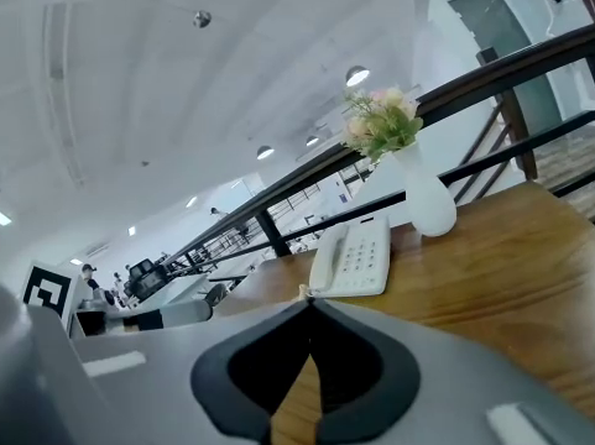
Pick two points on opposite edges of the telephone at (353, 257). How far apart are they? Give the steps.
True size: about 16.4 cm
Endpoints: (314, 257), (389, 257)
Size in pixels = 389 - 314 = 75 px
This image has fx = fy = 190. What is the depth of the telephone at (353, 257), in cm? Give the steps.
Distance = focal length * true size / size in pixels = 190 * 16.4 / 75 = 41.5 cm
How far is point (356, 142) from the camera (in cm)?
33.6
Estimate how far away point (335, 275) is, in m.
0.388
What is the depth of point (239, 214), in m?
0.955
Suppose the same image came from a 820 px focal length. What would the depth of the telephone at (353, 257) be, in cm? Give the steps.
Distance = focal length * true size / size in pixels = 820 * 16.4 / 75 = 179.3 cm
